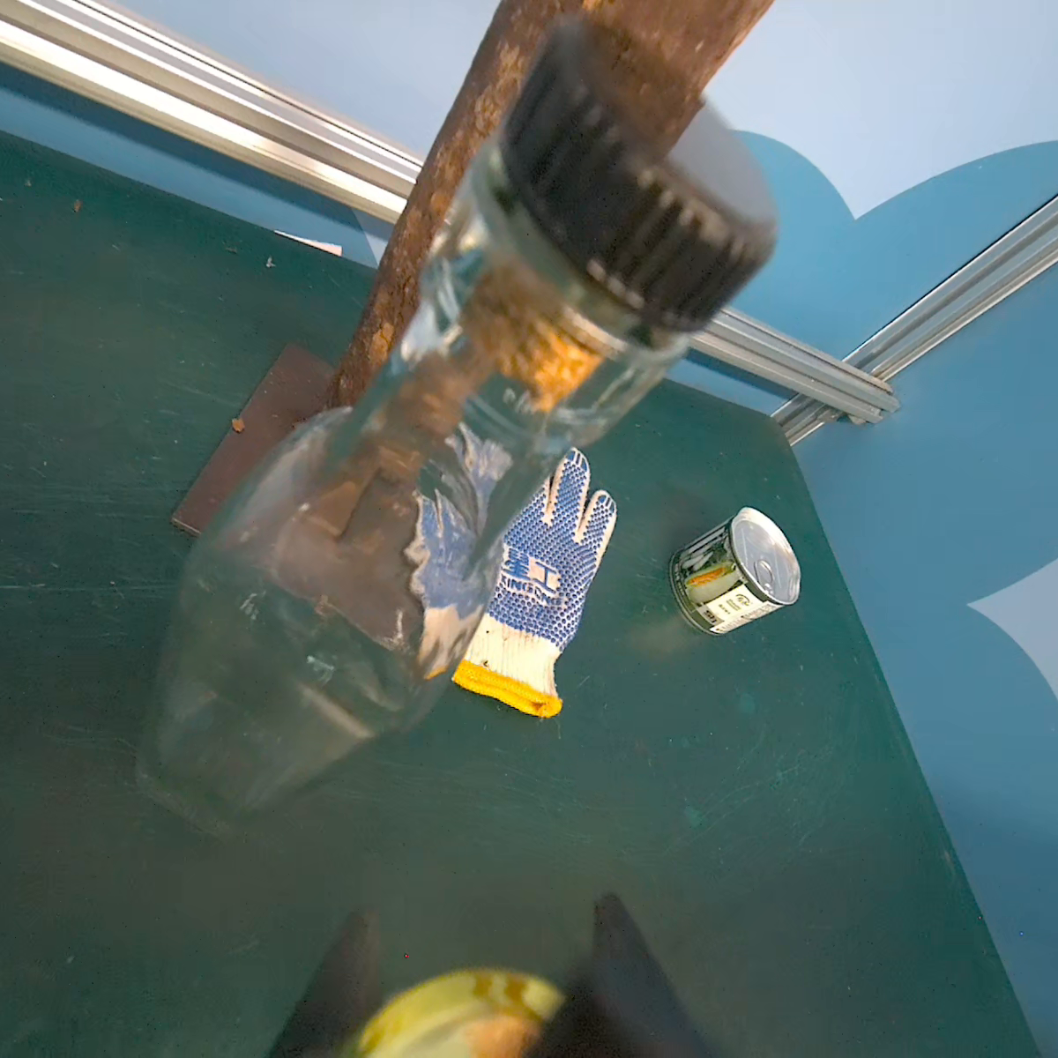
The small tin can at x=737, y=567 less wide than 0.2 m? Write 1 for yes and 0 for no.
1
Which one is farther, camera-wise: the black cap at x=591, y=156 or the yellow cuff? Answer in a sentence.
The yellow cuff sits farther back.
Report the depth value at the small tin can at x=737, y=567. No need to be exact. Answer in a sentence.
That's 0.42 m.
